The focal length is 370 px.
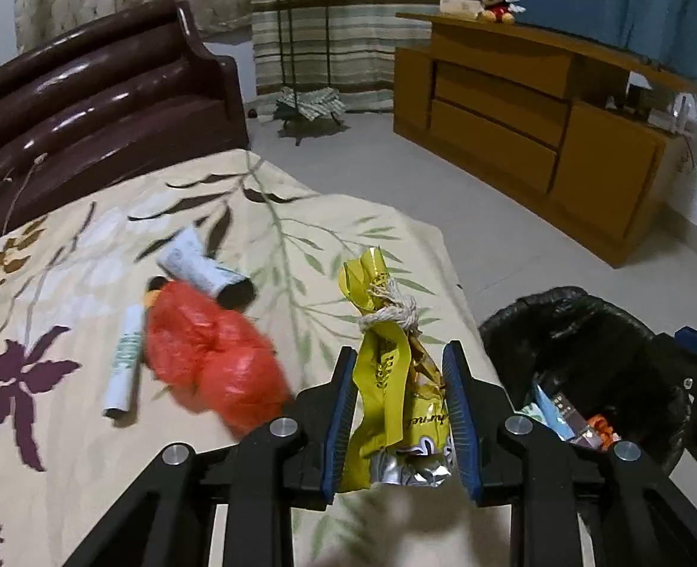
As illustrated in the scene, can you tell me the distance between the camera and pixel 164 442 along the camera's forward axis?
166 mm

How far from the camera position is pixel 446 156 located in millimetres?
1585

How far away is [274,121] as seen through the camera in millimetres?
2148

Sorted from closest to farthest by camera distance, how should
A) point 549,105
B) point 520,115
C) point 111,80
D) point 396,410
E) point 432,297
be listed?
point 396,410 → point 432,297 → point 549,105 → point 520,115 → point 111,80

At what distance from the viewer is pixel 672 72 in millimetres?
785

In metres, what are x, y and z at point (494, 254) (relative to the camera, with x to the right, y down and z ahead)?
(0.479, -0.092, 1.131)

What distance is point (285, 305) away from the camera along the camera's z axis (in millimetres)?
230

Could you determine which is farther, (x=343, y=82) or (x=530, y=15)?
(x=343, y=82)

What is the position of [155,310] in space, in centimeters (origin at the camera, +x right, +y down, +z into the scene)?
(-10.7, 1.6, 18.1)

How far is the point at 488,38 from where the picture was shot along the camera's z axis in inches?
40.26

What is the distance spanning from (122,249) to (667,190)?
1.57 metres

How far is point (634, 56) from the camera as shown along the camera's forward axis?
90.8 cm

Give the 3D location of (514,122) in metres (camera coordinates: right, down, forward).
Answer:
(0.597, -0.596, 1.150)

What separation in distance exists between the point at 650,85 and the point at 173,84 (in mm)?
2389

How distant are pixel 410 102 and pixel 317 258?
1.64 m

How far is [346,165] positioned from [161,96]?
3.794ft

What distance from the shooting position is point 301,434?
0.08m

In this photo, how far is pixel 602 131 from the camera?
846 millimetres

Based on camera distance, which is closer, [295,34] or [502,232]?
[502,232]

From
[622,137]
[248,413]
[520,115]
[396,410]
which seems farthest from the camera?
[520,115]

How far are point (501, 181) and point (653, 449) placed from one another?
1.31 m

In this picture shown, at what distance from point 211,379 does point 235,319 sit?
0.03 metres

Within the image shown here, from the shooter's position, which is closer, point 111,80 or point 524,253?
point 524,253
